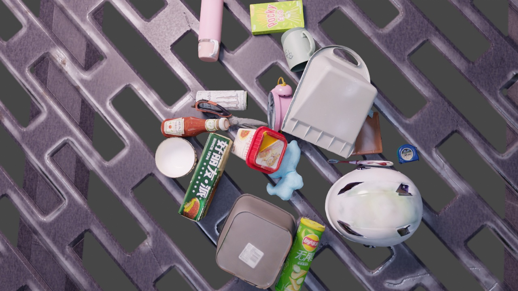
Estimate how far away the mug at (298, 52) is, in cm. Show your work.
Endpoints: (298, 27), (298, 71)
Real size ~ 12.7 cm
Size in the image = 71 - 27 = 44 px
Focal length ~ 370 px
Distance from the camera = focal length * real size / size in the image = 370 * 12.7 / 44 = 106.8 cm
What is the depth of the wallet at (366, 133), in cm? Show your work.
Endpoints: (373, 112), (373, 153)
Real size ~ 12.0 cm
Size in the image = 153 - 112 = 41 px
Distance from the camera = focal length * real size / size in the image = 370 * 12.0 / 41 = 108.3 cm
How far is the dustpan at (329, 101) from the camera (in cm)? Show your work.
Endpoints: (353, 50), (313, 144)
Real size ~ 28.3 cm
Size in the image = sqrt((353 - 313)**2 + (144 - 50)**2) = 102 px
Distance from the camera = focal length * real size / size in the image = 370 * 28.3 / 102 = 102.7 cm
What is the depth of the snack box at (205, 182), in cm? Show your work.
Endpoints: (223, 135), (189, 219)
Real size ~ 25.4 cm
Size in the image = sqrt((223 - 189)**2 + (219 - 135)**2) = 91 px
Distance from the camera = focal length * real size / size in the image = 370 * 25.4 / 91 = 103.3 cm
